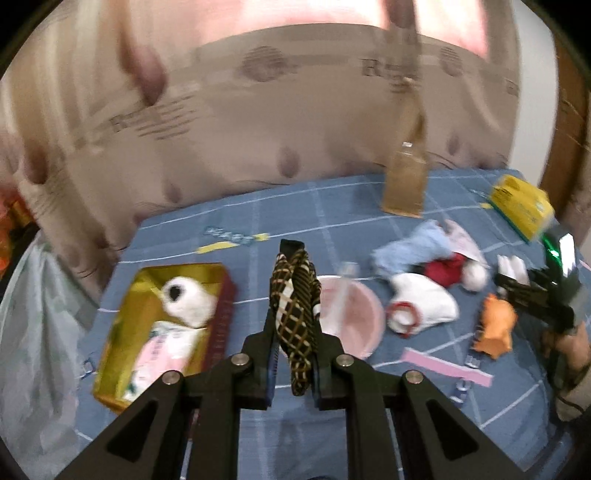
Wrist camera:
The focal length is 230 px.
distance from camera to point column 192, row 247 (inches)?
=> about 16.2 inches
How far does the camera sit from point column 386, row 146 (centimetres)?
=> about 45.0 centimetres
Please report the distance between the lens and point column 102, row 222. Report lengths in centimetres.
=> about 44.0 centimetres
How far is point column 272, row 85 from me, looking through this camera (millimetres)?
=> about 343 millimetres
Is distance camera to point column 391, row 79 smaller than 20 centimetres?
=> no
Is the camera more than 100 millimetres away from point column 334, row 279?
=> yes
